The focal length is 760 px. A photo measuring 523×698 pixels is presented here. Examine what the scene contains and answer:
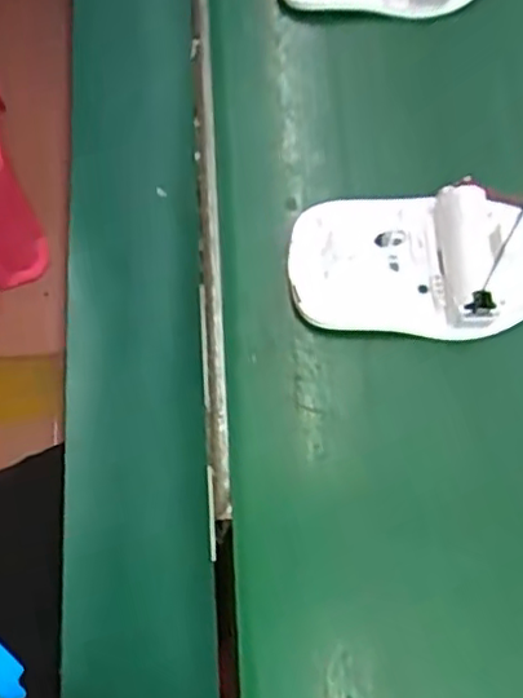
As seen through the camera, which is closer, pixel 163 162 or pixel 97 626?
pixel 97 626

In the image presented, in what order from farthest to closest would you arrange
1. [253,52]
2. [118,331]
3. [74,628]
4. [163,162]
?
[253,52] > [163,162] > [118,331] > [74,628]

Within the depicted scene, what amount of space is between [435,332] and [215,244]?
0.302ft

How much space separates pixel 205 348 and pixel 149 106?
0.11m

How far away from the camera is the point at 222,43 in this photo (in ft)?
1.15

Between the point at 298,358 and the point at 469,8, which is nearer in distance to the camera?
the point at 298,358

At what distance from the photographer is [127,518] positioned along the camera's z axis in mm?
242

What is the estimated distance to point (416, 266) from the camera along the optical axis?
298 millimetres

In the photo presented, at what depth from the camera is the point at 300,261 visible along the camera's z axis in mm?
295

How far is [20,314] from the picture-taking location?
1.23m

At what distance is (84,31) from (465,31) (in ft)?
0.54

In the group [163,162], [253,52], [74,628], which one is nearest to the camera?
[74,628]

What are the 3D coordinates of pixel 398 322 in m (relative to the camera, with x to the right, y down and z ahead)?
(0.050, -0.009, 0.288)

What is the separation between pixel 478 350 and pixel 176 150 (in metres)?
0.14

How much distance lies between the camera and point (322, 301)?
0.937ft

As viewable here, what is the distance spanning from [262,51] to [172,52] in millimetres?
40

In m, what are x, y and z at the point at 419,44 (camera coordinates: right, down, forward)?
(0.067, -0.129, 0.350)

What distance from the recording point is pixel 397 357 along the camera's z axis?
28.6 centimetres

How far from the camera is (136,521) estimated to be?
9.57 inches

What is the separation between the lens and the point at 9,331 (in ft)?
4.10

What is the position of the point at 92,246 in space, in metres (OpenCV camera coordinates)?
(-0.063, -0.037, 0.284)

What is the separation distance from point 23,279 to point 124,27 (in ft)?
2.92
